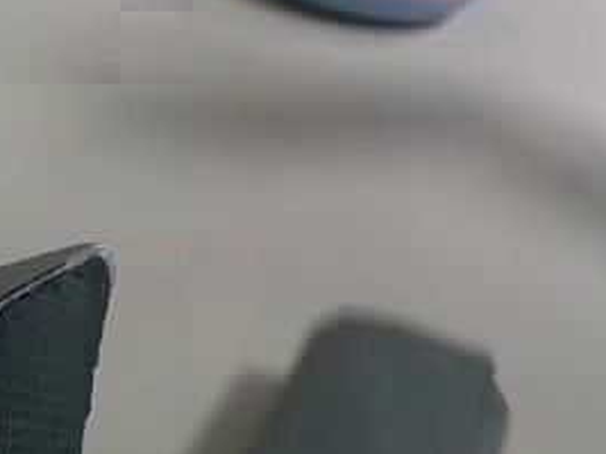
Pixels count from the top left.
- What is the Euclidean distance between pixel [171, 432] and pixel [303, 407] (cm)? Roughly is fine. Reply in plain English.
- approx 4 cm
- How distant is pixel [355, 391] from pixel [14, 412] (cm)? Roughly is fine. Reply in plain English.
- Close to 16 cm.
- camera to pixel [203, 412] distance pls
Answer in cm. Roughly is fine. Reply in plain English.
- Pixel [203, 412] sits about 25 cm away.
